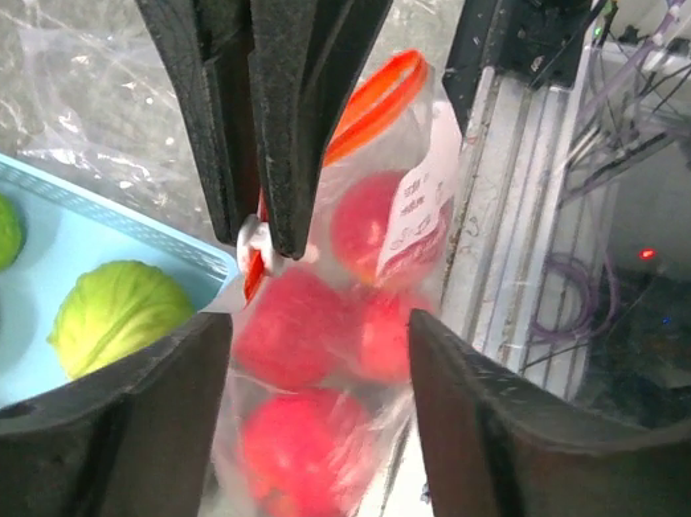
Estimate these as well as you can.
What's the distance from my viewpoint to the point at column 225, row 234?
approximately 4.9 in
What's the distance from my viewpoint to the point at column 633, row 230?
approximately 34.5 in
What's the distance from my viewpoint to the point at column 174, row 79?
approximately 4.0 in
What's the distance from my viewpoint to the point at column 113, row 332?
approximately 13.4 in
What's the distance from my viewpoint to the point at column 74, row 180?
approximately 17.6 in
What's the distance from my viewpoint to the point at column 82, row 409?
approximately 2.8 in
